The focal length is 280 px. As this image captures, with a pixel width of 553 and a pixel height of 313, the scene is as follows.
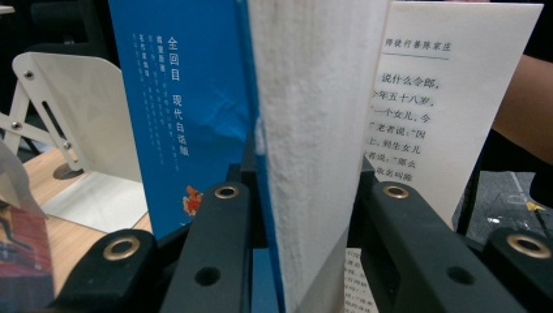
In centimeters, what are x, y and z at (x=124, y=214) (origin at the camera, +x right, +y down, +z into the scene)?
(-18.4, 7.0, 34.0)

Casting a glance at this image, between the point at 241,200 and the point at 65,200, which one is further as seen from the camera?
the point at 65,200

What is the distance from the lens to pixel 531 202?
1191 mm

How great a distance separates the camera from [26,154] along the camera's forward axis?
1551 mm

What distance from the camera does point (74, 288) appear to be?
0.049 m

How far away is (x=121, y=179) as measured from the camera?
39.5 cm

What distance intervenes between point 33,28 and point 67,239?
2.170 meters

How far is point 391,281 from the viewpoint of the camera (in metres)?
0.069

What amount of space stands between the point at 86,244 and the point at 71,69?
0.192 m

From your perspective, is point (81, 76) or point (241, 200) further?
point (81, 76)

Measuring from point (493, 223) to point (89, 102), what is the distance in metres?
1.407

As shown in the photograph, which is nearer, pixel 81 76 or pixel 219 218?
pixel 219 218

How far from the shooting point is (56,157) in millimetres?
443

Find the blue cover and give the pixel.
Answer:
[181,98]

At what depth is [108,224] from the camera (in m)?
0.327

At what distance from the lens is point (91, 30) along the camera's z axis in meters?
1.234

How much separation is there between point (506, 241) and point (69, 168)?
1.658 feet

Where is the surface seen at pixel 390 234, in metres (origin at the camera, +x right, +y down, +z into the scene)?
(0.025, 0.017, 0.062)

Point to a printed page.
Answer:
(418, 111)
